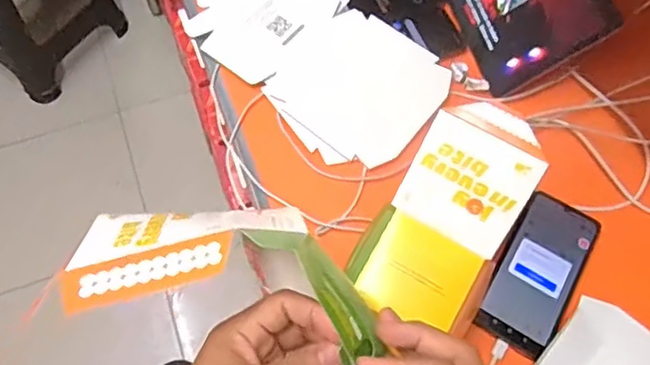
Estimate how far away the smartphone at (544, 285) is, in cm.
63.0
